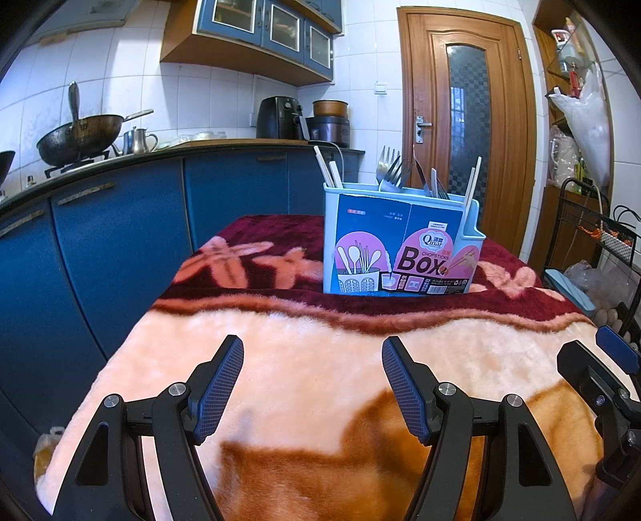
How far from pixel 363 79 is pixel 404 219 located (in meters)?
1.635

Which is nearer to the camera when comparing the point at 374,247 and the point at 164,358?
the point at 164,358

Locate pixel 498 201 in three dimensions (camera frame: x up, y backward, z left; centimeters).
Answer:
(43.9, -114.0, -110.5)

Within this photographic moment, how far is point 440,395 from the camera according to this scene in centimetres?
7.0

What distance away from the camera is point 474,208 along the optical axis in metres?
0.261

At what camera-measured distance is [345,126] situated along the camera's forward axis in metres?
1.330

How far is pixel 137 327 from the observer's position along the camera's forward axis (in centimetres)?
19.9

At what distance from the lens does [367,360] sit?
0.177 metres

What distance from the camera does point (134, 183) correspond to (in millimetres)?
452

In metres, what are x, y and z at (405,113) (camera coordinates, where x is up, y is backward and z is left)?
(0.996, -1.226, -0.558)

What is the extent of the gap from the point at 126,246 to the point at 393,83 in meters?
1.646

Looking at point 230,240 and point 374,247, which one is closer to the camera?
point 374,247

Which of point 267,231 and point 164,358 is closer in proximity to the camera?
point 164,358

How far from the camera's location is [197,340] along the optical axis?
0.628 feet

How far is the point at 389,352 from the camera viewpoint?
10.8 cm

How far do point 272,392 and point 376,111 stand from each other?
1.677 m

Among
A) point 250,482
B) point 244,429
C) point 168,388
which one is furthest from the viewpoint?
point 244,429

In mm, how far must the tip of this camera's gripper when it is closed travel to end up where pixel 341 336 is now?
75

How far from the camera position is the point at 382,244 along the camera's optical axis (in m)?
0.227

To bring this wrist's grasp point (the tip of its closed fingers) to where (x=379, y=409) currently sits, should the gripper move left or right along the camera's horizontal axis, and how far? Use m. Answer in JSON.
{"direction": "right", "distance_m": 0.041}

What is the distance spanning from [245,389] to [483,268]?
0.365 m

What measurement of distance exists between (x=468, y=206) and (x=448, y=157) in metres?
1.284

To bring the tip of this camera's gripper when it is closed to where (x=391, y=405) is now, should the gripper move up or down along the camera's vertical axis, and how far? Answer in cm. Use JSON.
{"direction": "down", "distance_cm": 5.0}

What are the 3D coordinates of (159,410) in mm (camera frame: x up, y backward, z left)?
(-44, -59, 50)

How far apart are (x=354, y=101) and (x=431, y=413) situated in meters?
1.774

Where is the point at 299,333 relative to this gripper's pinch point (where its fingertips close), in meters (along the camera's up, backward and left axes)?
(-0.015, -0.075, 0.013)

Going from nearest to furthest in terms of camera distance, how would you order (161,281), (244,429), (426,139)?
(244,429), (161,281), (426,139)
